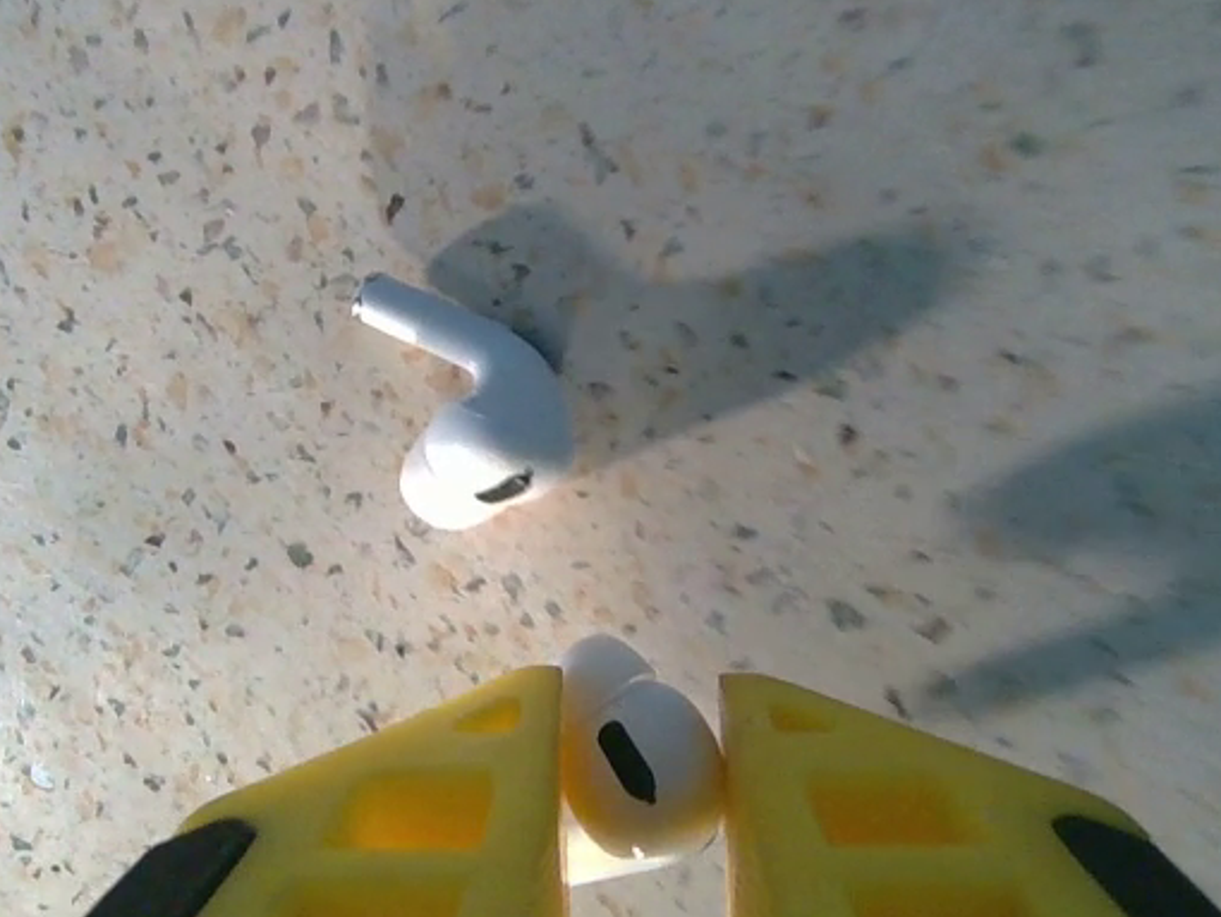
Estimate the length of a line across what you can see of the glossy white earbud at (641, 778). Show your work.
Real span ≈ 1.9 cm
Edges: (641, 657), (641, 870)
Apparent span = 870 − 657 = 213 px
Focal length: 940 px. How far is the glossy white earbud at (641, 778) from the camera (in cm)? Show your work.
Distance = focal length × real span / apparent span = 940 × 1.9 / 213 = 8.4 cm
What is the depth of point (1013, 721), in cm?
10.4
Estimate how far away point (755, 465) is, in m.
0.107
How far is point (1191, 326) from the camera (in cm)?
9.4
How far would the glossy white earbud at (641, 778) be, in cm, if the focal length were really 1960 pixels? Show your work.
Distance = focal length × real span / apparent span = 1960 × 1.9 / 213 = 17.5 cm
